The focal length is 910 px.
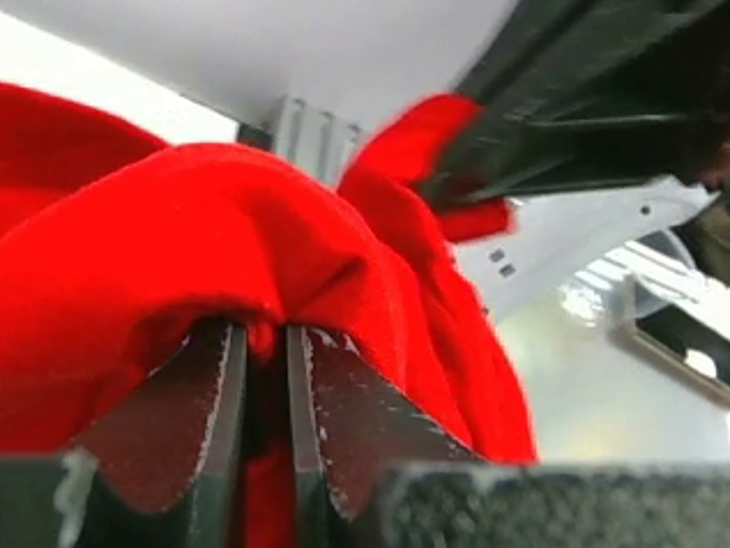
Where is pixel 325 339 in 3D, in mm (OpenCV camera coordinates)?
(-5, 8, 114)

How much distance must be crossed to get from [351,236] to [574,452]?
2.168ft

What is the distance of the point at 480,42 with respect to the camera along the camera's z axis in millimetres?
743

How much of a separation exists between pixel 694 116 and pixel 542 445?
52.5 cm

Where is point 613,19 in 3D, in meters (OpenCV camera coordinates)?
(0.059, -0.060, 0.215)

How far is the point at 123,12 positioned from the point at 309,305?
26.64 inches

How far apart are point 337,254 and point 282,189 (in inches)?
0.48

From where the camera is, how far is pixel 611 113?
0.781ft

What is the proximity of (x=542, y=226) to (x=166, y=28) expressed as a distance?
393 mm

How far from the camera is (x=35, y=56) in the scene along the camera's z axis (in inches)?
26.82

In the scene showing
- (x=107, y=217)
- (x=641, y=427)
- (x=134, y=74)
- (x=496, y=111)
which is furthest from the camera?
(x=641, y=427)

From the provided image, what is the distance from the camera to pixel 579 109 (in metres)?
0.233

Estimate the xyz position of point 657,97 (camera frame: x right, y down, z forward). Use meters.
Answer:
(0.076, -0.046, 0.241)

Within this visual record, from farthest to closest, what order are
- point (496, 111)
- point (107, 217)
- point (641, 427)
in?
1. point (641, 427)
2. point (496, 111)
3. point (107, 217)

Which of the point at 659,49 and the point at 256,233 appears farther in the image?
the point at 659,49

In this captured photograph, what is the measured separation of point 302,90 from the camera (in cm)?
79.3

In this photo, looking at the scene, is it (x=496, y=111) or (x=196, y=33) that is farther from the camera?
(x=196, y=33)

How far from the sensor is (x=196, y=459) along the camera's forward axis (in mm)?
78

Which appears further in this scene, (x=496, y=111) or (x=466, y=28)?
(x=466, y=28)

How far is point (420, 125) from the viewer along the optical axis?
0.744 ft

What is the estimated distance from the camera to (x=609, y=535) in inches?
1.29

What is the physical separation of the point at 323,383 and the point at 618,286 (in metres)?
0.836

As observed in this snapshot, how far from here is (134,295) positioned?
123mm
